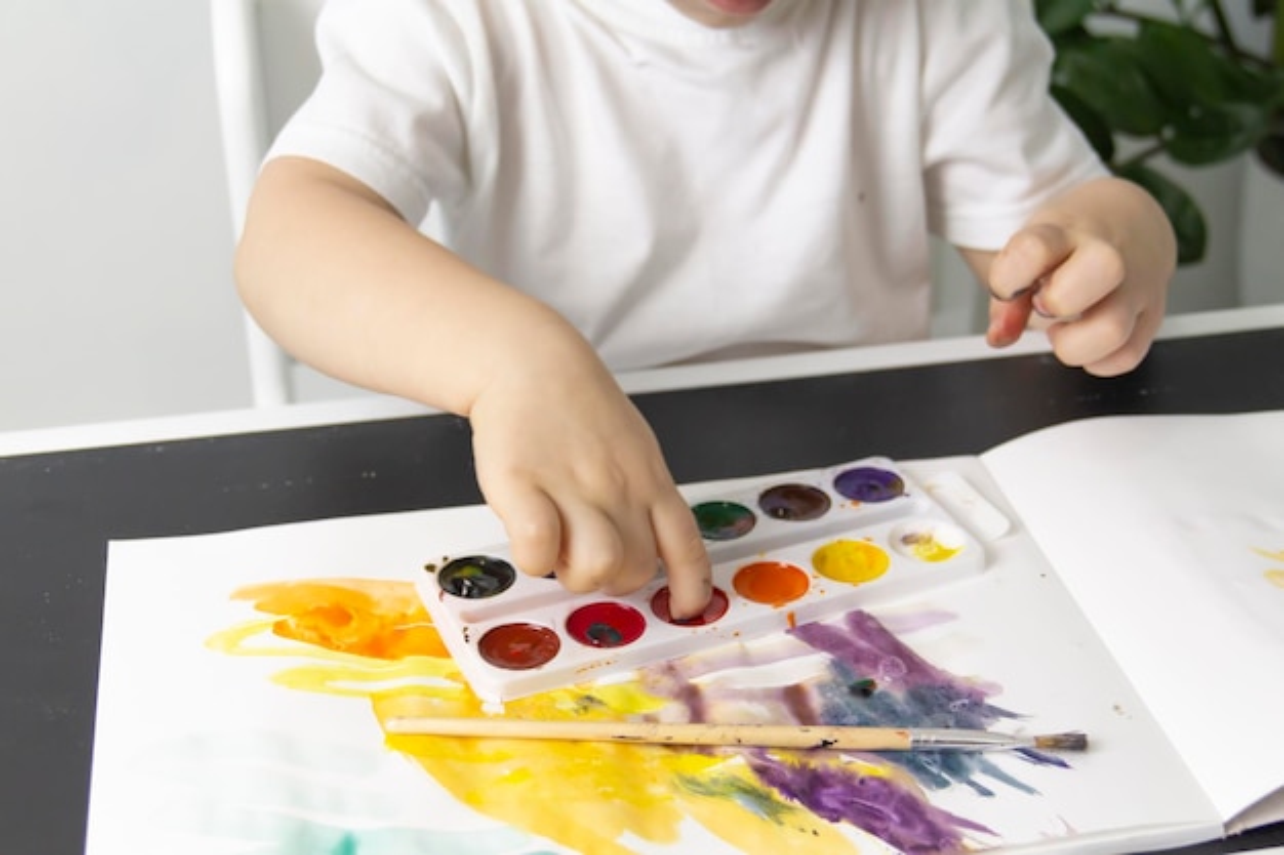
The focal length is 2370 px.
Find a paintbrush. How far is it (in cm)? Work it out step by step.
Pixel: (735, 735)
Opposite edges: (384, 728), (1086, 741)
Span in pixels = sqrt((1086 - 384)^2 + (741 - 728)^2) = 702 px
Real span ≈ 16.7 cm
Depth = focal length * real span / span in pixels = 2370 * 16.7 / 702 = 56.4 cm
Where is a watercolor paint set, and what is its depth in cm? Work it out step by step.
Pixel: (751, 581)
Opposite edges: (448, 646), (952, 519)
Span in pixels = sqrt((952 - 448)^2 + (646 - 519)^2) = 520 px
Real span ≈ 13.6 cm
Depth = focal length * real span / span in pixels = 2370 * 13.6 / 520 = 62.0 cm
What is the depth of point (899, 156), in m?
0.840
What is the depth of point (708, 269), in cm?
82.9
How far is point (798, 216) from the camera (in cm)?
83.0
